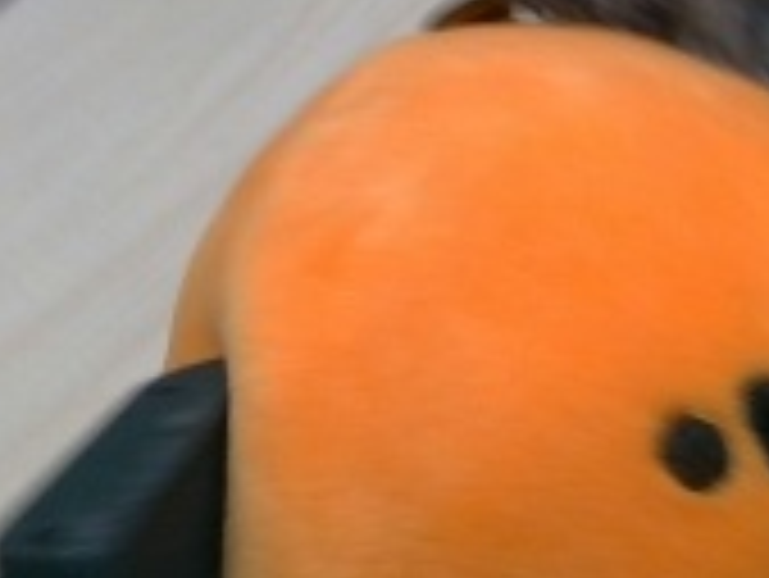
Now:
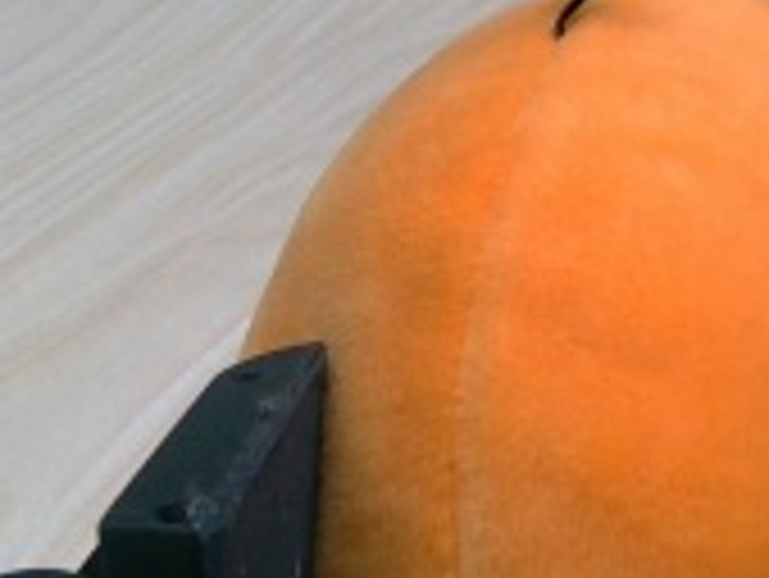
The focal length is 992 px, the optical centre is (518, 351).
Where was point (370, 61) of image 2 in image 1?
hidden
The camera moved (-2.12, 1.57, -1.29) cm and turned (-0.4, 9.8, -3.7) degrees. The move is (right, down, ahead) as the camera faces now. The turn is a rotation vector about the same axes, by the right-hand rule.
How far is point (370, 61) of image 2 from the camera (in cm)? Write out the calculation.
In image 1: hidden, so can't triangulate
Depth ≈ 30.0 cm
